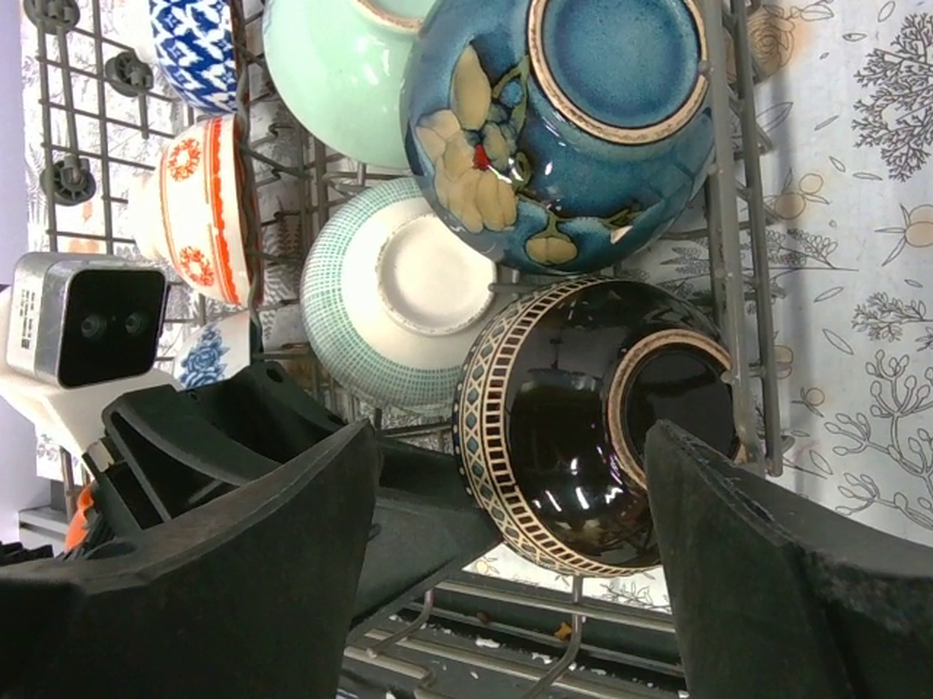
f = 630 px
distance, fingertips to the blue-and-white bowl near column 182, row 57 (m) = 0.32
required lateral move for the pale green bowl near column 337, row 42 = left
